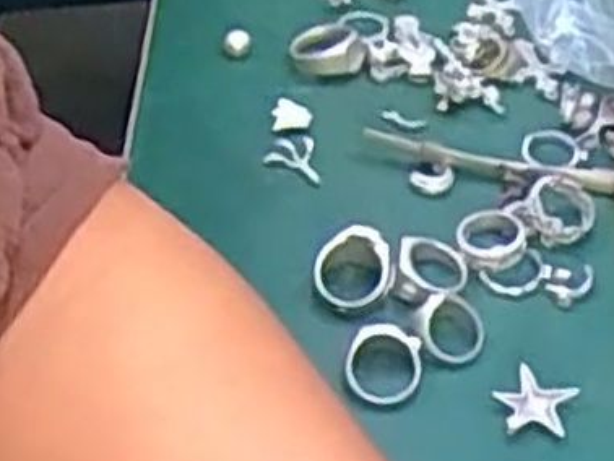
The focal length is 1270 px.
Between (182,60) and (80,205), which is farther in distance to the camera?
(182,60)

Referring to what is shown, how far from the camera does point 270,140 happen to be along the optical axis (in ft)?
1.493

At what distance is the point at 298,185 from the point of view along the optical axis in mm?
444

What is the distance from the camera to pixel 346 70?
18.85 inches

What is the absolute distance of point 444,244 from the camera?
41.8cm

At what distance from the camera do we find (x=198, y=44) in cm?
49.1

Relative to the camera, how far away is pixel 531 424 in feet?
1.224

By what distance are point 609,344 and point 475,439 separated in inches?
2.34

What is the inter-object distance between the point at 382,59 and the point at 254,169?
72mm

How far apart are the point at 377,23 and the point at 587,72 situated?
0.083 metres

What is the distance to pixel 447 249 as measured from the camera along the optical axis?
41.5cm

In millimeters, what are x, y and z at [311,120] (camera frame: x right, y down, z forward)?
(2, -39, 463)

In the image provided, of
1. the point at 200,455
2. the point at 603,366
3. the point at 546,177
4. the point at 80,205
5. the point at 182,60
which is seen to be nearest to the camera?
the point at 200,455

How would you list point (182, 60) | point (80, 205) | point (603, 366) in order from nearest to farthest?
point (80, 205) < point (603, 366) < point (182, 60)

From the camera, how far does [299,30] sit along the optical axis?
1.609 feet

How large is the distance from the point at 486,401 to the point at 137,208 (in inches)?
4.77

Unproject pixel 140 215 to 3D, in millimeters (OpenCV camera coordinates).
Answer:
(-43, -4, 337)

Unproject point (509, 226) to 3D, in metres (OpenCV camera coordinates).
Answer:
(0.067, -0.001, 0.420)

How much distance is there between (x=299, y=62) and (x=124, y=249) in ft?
0.580

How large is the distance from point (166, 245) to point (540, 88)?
0.203m

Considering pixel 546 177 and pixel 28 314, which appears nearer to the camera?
pixel 28 314

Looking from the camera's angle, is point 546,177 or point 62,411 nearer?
point 62,411

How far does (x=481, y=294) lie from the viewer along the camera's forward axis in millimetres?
410
